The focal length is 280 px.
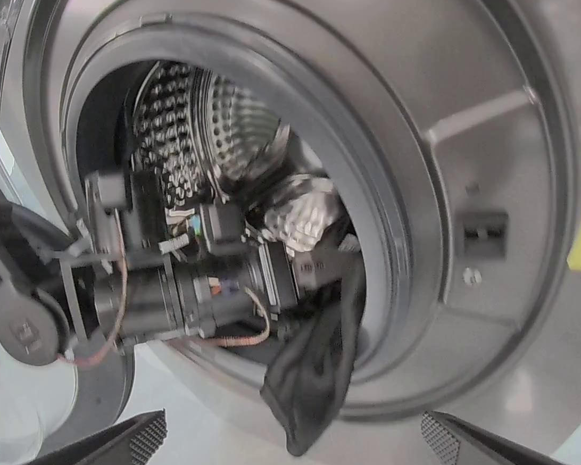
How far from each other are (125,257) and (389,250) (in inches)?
6.44

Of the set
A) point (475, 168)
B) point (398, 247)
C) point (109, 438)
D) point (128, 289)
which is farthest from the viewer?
point (128, 289)

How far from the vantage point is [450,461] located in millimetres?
65

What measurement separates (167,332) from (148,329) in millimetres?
14

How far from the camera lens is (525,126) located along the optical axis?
2.88 inches

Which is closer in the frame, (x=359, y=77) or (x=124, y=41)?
(x=359, y=77)

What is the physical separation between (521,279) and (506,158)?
54 millimetres

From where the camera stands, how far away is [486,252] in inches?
4.05

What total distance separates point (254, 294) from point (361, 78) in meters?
0.149

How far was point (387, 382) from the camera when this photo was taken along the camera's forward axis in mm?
183

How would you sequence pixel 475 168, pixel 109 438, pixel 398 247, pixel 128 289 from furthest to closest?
pixel 128 289
pixel 398 247
pixel 475 168
pixel 109 438

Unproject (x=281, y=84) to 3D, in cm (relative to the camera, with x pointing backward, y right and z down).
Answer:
(-10.4, -0.3, -5.8)

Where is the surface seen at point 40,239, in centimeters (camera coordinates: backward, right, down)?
(-25.2, -28.8, -0.2)

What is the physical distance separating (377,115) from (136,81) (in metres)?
0.211

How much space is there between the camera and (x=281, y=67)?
102 mm

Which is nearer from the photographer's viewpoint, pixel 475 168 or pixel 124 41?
pixel 475 168

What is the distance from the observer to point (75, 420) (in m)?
0.287

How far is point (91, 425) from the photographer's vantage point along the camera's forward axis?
0.997 ft

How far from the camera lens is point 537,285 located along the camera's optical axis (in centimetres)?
9.3

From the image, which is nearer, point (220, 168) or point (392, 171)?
point (392, 171)

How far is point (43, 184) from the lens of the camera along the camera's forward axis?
10.78 inches

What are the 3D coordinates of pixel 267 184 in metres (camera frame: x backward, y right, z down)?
(-0.501, -0.040, -0.087)

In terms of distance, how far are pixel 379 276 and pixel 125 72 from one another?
224 mm
